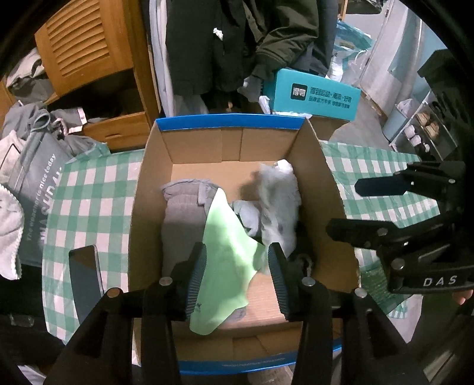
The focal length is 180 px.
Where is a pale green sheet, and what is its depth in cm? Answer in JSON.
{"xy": [234, 256], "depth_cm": 23.3}
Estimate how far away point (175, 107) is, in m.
0.577
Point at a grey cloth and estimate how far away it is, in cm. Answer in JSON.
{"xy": [247, 210], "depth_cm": 24.2}
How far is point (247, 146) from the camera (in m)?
0.292
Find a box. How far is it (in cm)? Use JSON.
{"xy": [293, 91], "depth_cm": 44.2}
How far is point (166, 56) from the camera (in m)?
0.383
